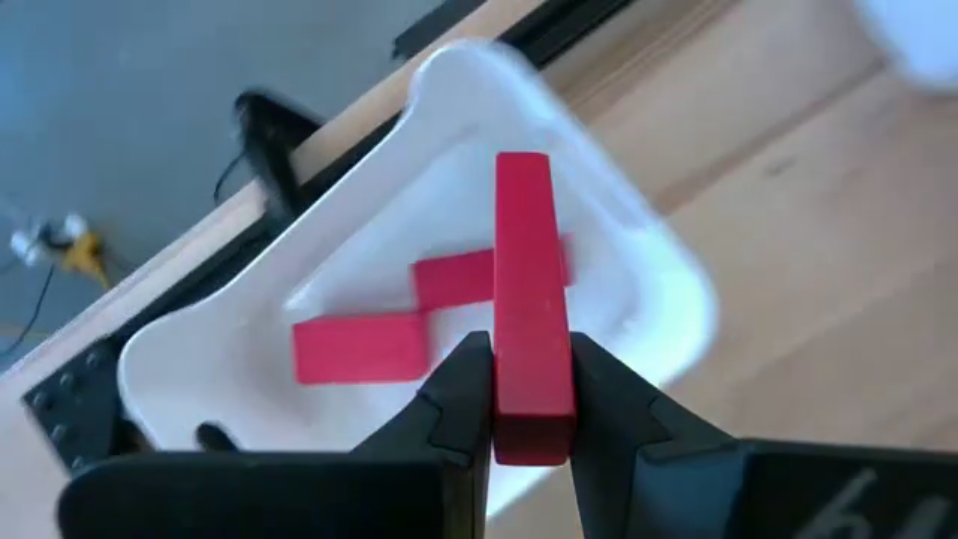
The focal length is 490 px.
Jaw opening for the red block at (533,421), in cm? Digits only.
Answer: 1.4
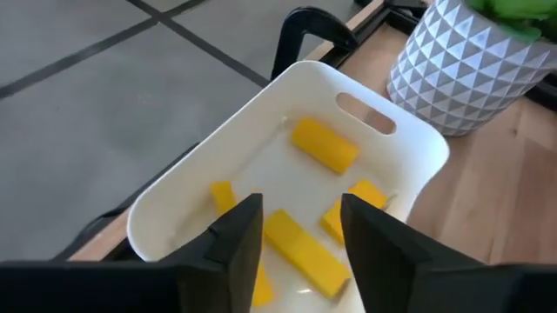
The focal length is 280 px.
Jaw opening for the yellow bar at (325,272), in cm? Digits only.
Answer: 2.5
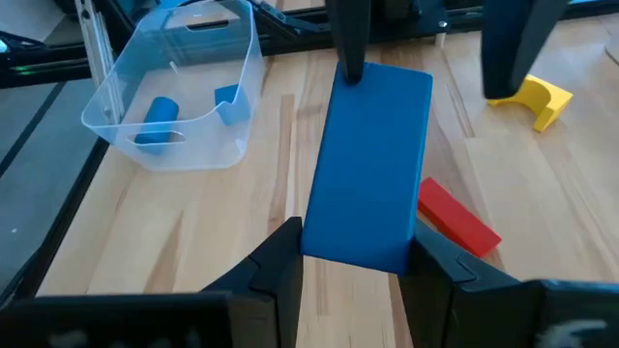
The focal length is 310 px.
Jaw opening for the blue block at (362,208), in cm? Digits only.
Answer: 2.9
